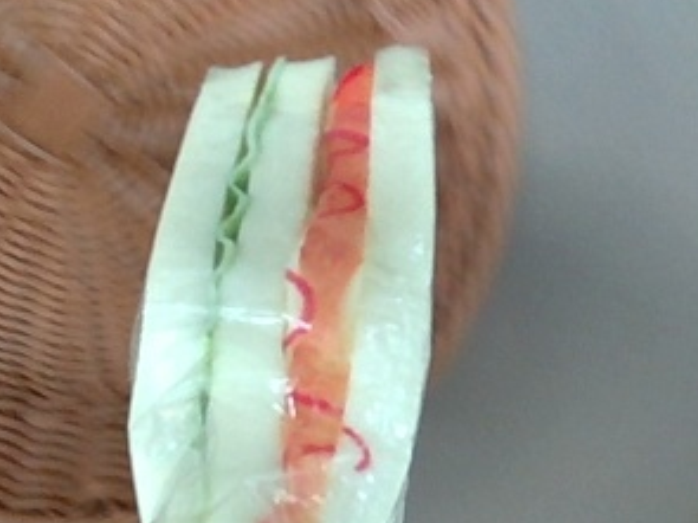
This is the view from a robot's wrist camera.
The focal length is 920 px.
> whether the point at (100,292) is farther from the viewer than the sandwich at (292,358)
yes
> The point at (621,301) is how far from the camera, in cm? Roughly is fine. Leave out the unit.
34
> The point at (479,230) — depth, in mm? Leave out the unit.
272
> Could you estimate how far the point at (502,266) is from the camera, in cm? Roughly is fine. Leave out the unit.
33
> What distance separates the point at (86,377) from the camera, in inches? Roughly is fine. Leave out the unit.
13
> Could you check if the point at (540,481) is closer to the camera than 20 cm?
no
